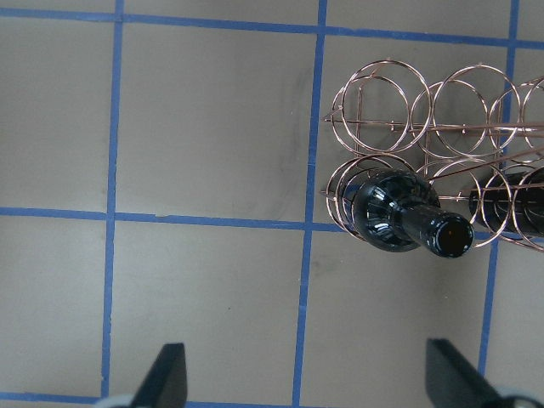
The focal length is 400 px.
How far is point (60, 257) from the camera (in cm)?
48.9
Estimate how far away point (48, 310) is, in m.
0.494
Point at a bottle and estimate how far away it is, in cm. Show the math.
Position in the image: (393, 206)
Endpoints: (404, 251), (412, 173)
Size in pixels = sqrt((412 - 404)**2 + (251 - 173)**2) = 78 px
Real size ~ 6.5 cm
Depth = focal length * real size / size in pixels = 400 * 6.5 / 78 = 33.3 cm
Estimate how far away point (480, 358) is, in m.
0.512
